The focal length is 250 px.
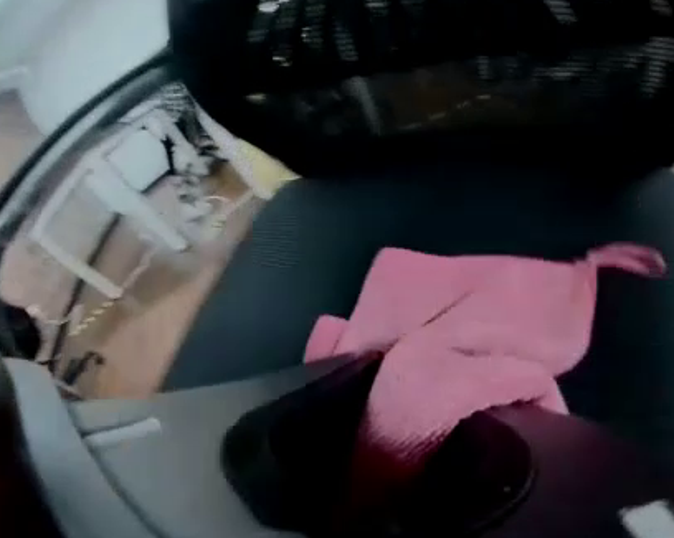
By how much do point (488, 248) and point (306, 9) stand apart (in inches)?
8.53

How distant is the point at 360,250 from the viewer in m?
0.199

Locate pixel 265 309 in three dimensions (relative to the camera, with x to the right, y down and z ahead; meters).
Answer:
(-0.062, 0.035, 0.217)

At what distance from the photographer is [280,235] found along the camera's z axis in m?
0.266

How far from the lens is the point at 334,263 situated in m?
0.205

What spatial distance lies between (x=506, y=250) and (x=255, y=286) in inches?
8.44

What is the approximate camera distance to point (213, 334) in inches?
9.22

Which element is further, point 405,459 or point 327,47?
point 327,47

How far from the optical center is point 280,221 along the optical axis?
0.281 metres

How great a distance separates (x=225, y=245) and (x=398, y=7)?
1.316 metres

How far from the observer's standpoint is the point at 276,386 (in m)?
0.089

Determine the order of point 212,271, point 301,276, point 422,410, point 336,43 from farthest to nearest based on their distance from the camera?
1. point 212,271
2. point 301,276
3. point 336,43
4. point 422,410

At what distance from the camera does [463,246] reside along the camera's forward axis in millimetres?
155

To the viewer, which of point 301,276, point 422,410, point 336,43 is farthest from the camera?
point 301,276

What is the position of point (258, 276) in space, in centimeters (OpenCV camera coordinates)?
(-7.7, 0.8, 24.6)

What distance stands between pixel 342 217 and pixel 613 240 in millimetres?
218

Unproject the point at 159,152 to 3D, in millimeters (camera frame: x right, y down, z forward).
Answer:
(-2373, -1411, 2786)

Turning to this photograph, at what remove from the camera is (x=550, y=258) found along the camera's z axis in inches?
4.71

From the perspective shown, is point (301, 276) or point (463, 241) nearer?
point (463, 241)

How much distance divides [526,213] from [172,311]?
1.425m

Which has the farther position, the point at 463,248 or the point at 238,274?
the point at 238,274

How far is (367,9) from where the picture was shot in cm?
11.3

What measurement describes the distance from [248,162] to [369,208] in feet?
3.733
